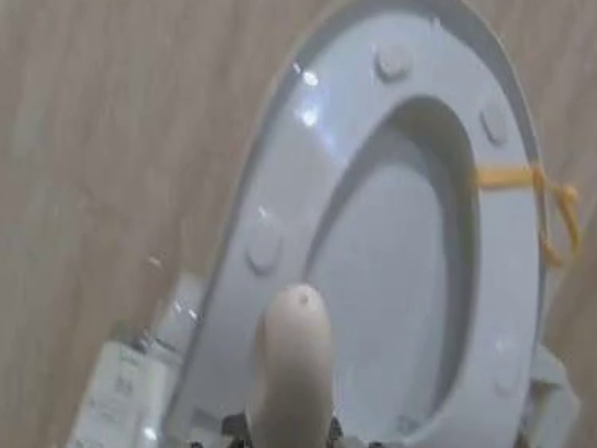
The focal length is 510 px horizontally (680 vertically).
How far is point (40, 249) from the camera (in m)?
0.818
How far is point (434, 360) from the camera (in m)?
0.607
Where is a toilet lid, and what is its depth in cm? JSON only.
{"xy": [398, 97], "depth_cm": 54.8}
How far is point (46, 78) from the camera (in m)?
0.776
